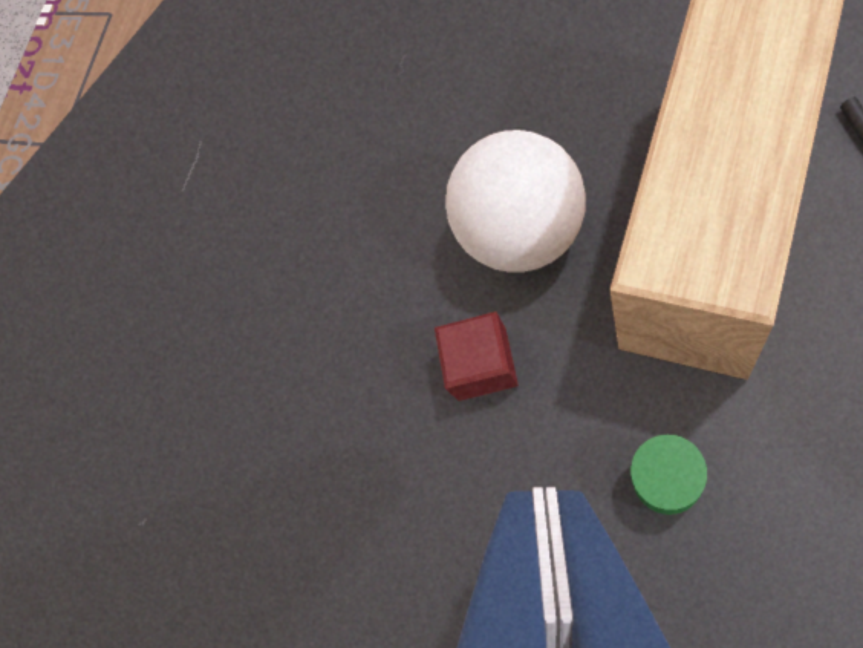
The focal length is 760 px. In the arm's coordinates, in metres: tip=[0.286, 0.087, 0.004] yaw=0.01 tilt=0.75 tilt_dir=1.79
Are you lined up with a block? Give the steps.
Block: at (476, 357)
Where the gripper would land, going straight down: (567, 523)
Error right in the image ≈ -0.021 m
Error up in the image ≈ 0.043 m
Image right, in the arm's axes = (cos(yaw), sin(yaw)) = (cos(0.01), sin(0.01)) = (1.000, 0.010)
Image up, in the arm's axes = (-sin(yaw), cos(yaw)) = (-0.010, 1.000)
Move = error right · image right + error up · image up = -0.021 · (1.000, 0.010) + 0.043 · (-0.010, 1.000) = (-0.021, 0.043) m
Goal = tip + move = (0.286, 0.087) + (-0.021, 0.043) = (0.265, 0.130) m
Length of the move = √((-0.021)² + 0.043²) = 0.048 m
Lined up (within 0.02 m)? 0.048 ≥ 0.02, so no
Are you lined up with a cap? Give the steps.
Cap: at (669, 474)
Where the gripper would land, going straight down: (567, 523)
Error right in the image ≈ 0.028 m
Error up in the image ≈ 0.011 m
Image right, in the arm's axes = (cos(yaw), sin(yaw)) = (cos(0.01), sin(0.01)) = (1.000, 0.010)
Image up, in the arm's axes = (-sin(yaw), cos(yaw)) = (-0.010, 1.000)
Move = error right · image right + error up · image up = 0.028 · (1.000, 0.010) + 0.011 · (-0.010, 1.000) = (0.028, 0.011) m
Goal = tip + move = (0.286, 0.087) + (0.028, 0.011) = (0.314, 0.098) m
Length of the move = √(0.028² + 0.011²) = 0.030 m
Lined up (within 0.02 m)? 0.030 ≥ 0.02, so no
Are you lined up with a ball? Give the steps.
Ball: at (516, 201)
Where the gripper would land, going straight down: (567, 523)
Error right in the image ≈ -0.006 m
Error up in the image ≈ 0.079 m
Image right, in the arm's axes = (cos(yaw), sin(yaw)) = (cos(0.01), sin(0.01)) = (1.000, 0.010)
Image up, in the arm's axes = (-sin(yaw), cos(yaw)) = (-0.010, 1.000)
Move = error right · image right + error up · image up = -0.006 · (1.000, 0.010) + 0.079 · (-0.010, 1.000) = (-0.007, 0.079) m
Goal = tip + move = (0.286, 0.087) + (-0.007, 0.079) = (0.279, 0.166) m
Length of the move = √((-0.007)² + 0.079²) = 0.079 m
Lined up (within 0.02 m)? 0.079 ≥ 0.02, so no
